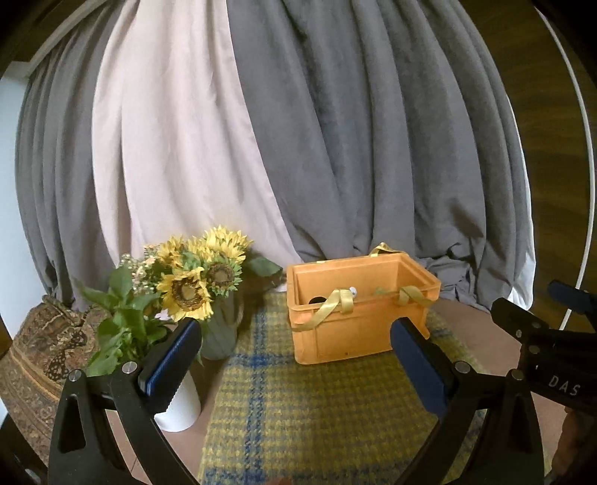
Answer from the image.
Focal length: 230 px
Seen from the camera, the orange plastic crate seen at <358, 328> lies at a depth of 39.8 cm.
Seen from the camera, point <302, 166> lies at a depth of 46.9 cm.
Seen from the camera, point <423, 132> lies at a depth of 44.5 cm.
Seen from the camera, point <447, 367> lies at a depth of 6.2 cm.
Seen from the camera, point <353, 333> lies at a depth of 40.2 cm.
Seen from the camera, point <289, 385> lies at a depth of 37.0 cm.
Measured from the camera, point <338, 394> is 33.9 cm away.
Point <221, 287> has a depth from the camera of 35.0 cm.
